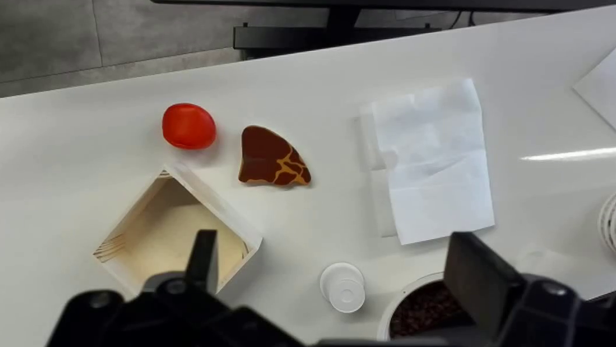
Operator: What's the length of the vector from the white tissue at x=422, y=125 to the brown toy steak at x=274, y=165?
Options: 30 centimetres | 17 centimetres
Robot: 17 centimetres
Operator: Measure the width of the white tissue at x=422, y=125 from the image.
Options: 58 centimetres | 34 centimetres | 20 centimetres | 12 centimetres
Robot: 12 centimetres
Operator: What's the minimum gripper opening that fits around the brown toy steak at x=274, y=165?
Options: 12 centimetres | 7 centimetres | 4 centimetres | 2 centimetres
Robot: 7 centimetres
